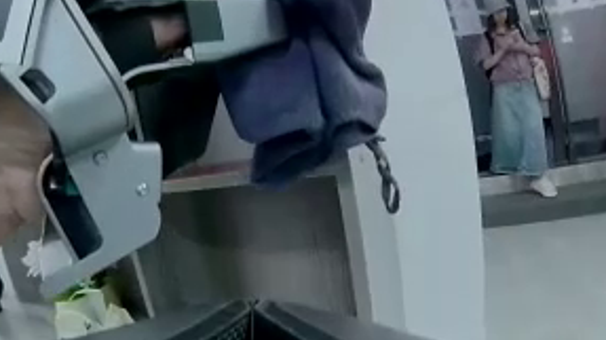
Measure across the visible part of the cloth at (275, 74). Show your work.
True size ≈ 8.6 cm
Endpoints: (221, 83), (367, 61)
Size in the image = √((367 - 221)² + (83 - 61)²) = 148 px
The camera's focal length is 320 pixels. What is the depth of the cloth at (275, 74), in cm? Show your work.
Depth = focal length · true size / size in the image = 320 · 8.6 / 148 = 18.6 cm
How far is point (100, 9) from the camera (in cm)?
11.0
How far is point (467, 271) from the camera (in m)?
0.282
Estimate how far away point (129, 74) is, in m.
0.124
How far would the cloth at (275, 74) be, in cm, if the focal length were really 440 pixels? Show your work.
Depth = focal length · true size / size in the image = 440 · 8.6 / 148 = 25.6 cm
